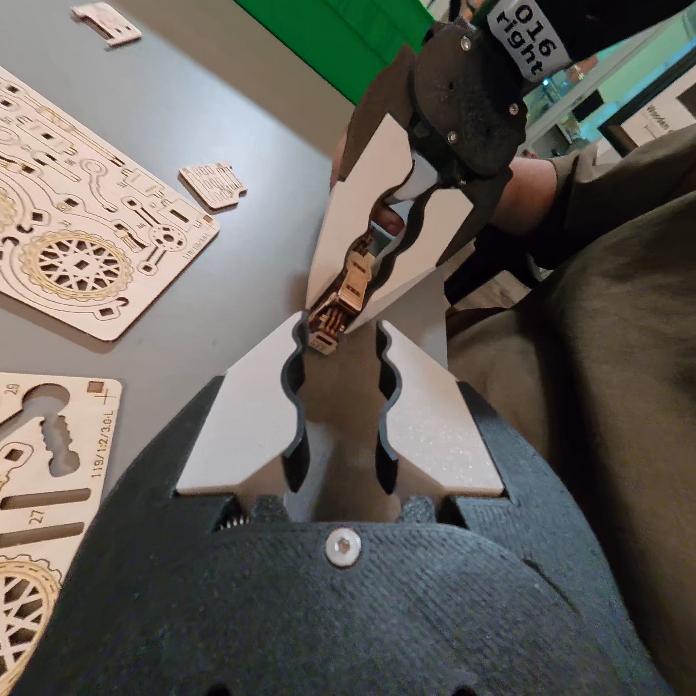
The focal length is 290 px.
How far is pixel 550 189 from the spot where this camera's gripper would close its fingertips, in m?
0.306

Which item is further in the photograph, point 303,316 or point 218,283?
point 218,283

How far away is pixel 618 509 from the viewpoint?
156 millimetres

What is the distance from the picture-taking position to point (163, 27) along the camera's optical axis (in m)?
0.205

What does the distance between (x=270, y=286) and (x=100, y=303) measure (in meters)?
0.081

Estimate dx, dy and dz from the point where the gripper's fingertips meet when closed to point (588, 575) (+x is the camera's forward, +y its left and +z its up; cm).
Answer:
(-10.2, -4.1, -5.4)

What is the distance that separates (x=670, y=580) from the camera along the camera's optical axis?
131 mm

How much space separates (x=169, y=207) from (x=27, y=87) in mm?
74

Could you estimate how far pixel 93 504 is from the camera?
97mm

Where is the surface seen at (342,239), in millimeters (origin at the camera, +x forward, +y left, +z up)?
(147, 3, 55)

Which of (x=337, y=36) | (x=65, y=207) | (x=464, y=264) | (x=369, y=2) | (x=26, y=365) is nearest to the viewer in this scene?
(x=26, y=365)

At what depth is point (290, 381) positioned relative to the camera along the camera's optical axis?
93mm

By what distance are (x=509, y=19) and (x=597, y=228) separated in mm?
244

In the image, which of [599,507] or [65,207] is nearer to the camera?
[65,207]

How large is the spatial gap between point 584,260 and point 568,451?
0.162 m

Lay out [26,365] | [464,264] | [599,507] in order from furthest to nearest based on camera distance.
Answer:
[464,264]
[599,507]
[26,365]

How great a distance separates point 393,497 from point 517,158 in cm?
34.1

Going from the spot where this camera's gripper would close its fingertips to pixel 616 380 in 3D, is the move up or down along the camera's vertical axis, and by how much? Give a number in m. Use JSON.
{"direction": "down", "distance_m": 0.035}

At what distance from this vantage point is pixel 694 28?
287.2 cm

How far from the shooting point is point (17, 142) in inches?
4.87

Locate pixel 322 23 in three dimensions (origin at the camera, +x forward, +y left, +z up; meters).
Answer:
(0.283, 0.025, 0.314)

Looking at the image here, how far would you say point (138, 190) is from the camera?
147mm

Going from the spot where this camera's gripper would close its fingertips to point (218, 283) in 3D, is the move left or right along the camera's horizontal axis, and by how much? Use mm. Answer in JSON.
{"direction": "left", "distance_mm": 69}

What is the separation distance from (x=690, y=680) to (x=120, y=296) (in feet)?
0.940

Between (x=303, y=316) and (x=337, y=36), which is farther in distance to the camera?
(x=337, y=36)

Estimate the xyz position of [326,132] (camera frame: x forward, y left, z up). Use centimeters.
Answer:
(28.3, 2.1, 20.9)

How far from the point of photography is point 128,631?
41mm
